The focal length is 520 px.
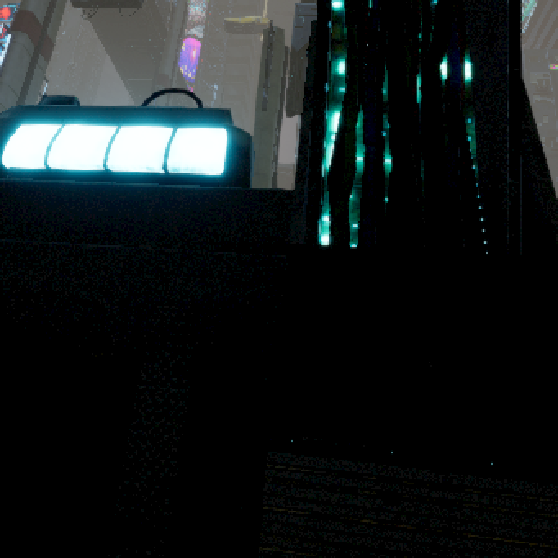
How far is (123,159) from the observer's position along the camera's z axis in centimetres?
230

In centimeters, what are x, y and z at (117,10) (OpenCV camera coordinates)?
(-1207, -1999, 3633)

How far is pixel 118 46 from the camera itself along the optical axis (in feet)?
132

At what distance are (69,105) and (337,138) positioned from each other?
1520mm

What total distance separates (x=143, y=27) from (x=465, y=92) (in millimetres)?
42098

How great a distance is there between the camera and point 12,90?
19220mm

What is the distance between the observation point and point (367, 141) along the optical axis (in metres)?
1.60

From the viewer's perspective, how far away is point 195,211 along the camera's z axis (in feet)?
7.42

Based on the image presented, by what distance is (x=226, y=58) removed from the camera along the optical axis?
219ft

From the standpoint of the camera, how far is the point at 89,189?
233 cm

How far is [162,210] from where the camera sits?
2.28m

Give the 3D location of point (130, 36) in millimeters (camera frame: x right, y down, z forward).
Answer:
(-11820, -19226, 38989)

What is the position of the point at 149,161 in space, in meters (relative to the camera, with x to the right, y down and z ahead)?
(-0.59, -0.53, 2.29)

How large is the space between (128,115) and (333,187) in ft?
4.27

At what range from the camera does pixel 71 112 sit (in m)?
2.47
